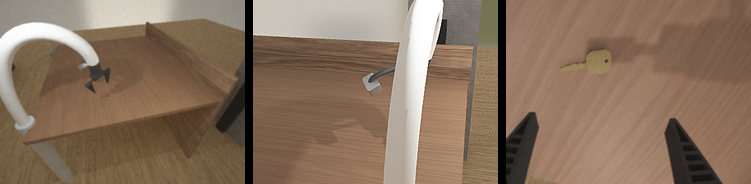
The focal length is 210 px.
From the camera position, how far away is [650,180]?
361 millimetres

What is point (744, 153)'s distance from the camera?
1.466 ft

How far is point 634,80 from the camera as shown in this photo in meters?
0.25

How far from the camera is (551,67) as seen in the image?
210mm

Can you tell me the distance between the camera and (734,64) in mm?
296

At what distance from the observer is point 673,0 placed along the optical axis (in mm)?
220

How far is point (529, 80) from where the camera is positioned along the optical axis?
207mm

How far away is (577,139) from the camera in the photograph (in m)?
0.26

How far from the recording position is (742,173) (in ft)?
1.66
